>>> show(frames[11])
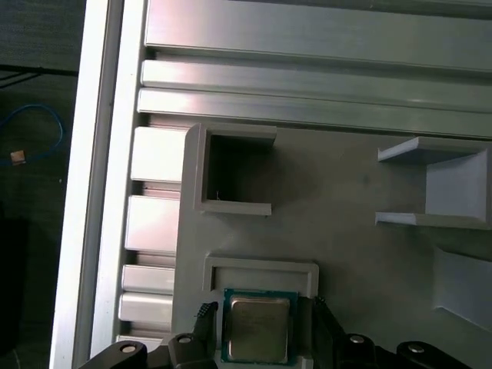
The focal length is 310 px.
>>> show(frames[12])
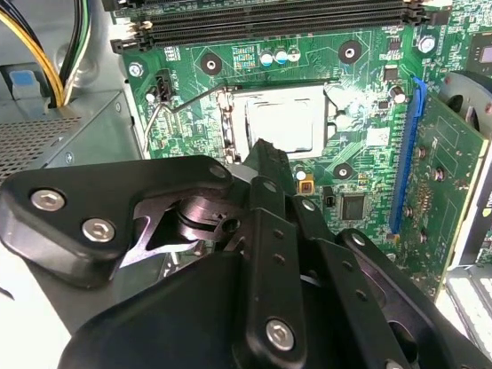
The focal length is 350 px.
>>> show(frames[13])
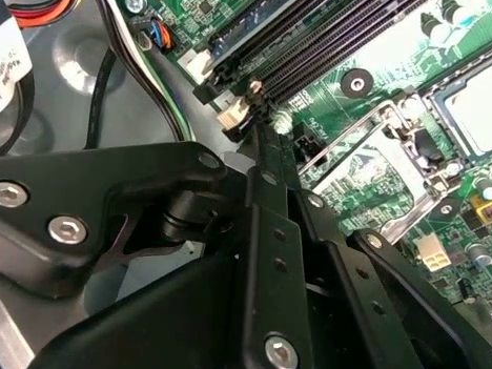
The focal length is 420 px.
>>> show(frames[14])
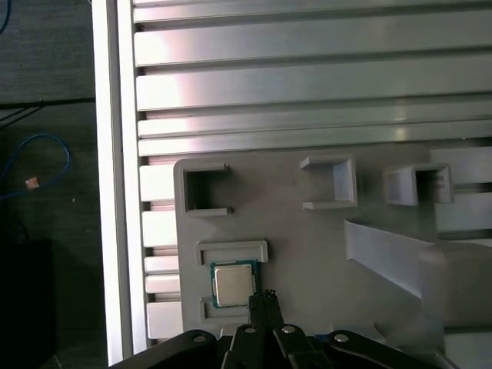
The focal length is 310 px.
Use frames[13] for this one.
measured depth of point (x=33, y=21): 11.8 cm.
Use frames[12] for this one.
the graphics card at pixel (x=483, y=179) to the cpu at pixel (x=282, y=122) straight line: 10.4 cm.
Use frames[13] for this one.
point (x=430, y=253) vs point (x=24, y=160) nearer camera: Point (x=24, y=160).
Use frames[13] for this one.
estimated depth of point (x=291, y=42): 15.0 cm.
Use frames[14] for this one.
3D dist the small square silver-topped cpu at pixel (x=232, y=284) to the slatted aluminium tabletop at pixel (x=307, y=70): 19.3 cm.
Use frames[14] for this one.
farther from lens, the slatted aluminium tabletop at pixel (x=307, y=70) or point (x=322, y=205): The slatted aluminium tabletop at pixel (x=307, y=70).
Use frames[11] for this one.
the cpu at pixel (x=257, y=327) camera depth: 15.1 cm.
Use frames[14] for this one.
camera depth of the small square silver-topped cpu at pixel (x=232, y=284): 24.2 cm.
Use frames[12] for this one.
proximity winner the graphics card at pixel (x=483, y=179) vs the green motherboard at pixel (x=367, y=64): The graphics card.
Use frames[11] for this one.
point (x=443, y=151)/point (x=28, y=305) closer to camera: Point (x=443, y=151).
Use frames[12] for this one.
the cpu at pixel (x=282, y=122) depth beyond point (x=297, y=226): 9.2 cm.
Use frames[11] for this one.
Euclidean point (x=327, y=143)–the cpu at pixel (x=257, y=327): 10.4 cm.
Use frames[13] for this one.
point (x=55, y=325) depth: 6.8 cm.
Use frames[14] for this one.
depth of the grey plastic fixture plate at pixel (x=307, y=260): 25.5 cm.
